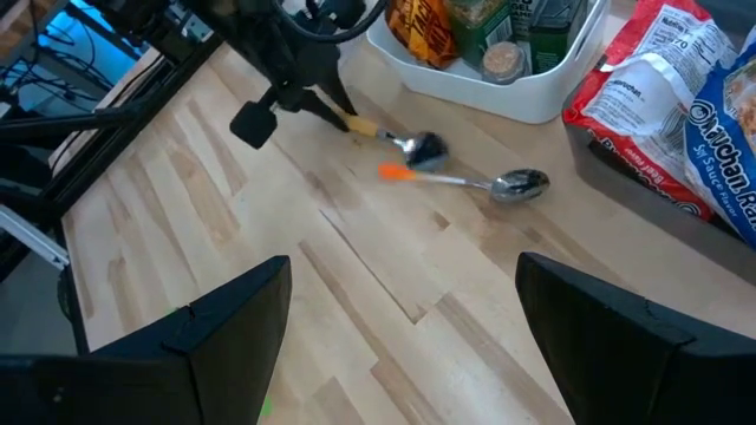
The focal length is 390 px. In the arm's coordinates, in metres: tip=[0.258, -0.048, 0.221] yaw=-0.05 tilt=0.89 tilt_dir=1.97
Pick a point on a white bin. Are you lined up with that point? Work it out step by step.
White bin: pixel (515, 99)
Going straight down, the gripper lands at: (529, 341)
Offset right in the picture ≈ 0.023 m, ignoring height (the point only appears left of the landing spot because of the viewpoint)
Offset up in the picture ≈ 0.192 m
Picture right, in the arm's axes = (cos(yaw), sin(yaw)) = (cos(-0.05), sin(-0.05)) = (0.999, -0.050)
Picture up, in the arm's axes = (-sin(yaw), cos(yaw)) = (0.050, 0.999)
Move = offset right × picture right + offset up × picture up = 0.023 × (0.999, -0.050) + 0.192 × (0.050, 0.999) = (0.033, 0.191) m
New position = tip + move = (0.258, -0.048) + (0.033, 0.191) = (0.291, 0.143) m
Distance to move = √(0.033² + 0.191²) = 0.194 m
Lined up (within 0.02 m)? 0.194 ≥ 0.02, so no
